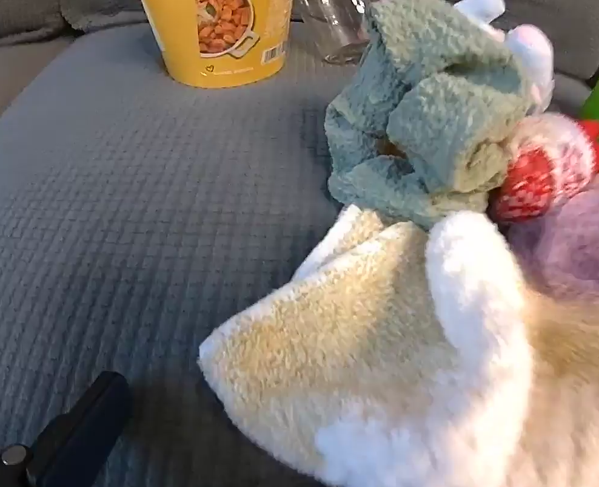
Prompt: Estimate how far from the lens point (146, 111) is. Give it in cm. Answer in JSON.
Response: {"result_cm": 20.1}

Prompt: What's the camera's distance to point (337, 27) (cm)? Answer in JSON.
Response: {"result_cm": 24.1}

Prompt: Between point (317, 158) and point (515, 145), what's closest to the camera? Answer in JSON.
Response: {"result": "point (515, 145)"}

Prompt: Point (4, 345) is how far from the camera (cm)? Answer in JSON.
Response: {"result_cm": 10.8}

